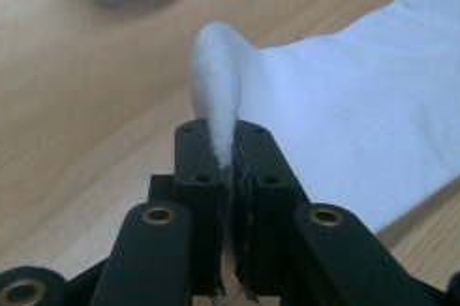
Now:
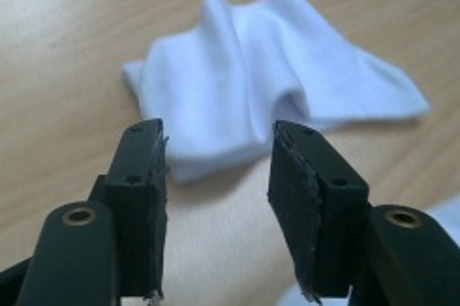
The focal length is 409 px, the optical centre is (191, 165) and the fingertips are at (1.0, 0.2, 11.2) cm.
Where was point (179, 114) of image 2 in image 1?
out of view
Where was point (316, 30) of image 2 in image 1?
out of view
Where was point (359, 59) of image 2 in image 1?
out of view
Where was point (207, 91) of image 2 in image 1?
out of view
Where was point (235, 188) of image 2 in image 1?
[160, 10]
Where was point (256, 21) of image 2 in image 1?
out of view
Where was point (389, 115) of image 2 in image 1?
out of view
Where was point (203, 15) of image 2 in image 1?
out of view
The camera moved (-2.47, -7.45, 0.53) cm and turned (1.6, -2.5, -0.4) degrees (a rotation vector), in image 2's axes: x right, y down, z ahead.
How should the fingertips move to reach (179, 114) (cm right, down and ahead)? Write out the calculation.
Match in image 1: out of view, so can't triangulate
Depth by eye ≈ 17.3 cm
Right of the camera = (x − centre x) × depth ÷ focal length = (179 − 191) × 17.3 ÷ 409 = -0.5 cm
Down from the camera = (y − centre y) × depth ÷ focal length = (114 − 165) × 17.3 ÷ 409 = -2.2 cm
Offset = (right, down, depth) − fingertips = (-0.5, -2.2, 17.3) − (1.0, 0.2, 11.2) = (-1.5, -2.4, 6.1) cm
Between the fingers? no
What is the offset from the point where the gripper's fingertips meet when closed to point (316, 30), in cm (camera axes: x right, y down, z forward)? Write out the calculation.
Match in image 1: out of view, so can't triangulate
Depth by eye ≈ 21.0 cm
Right of the camera = (x − centre x) × depth ÷ focal length = (316 − 191) × 21.0 ÷ 409 = 6.4 cm
Down from the camera = (y − centre y) × depth ÷ focal length = (30 − 165) × 21.0 ÷ 409 = -6.9 cm
Offset = (right, down, depth) − fingertips = (6.4, -6.9, 21.0) − (1.0, 0.2, 11.2) = (5.4, -7.1, 9.8) cm
Between the fingers? no
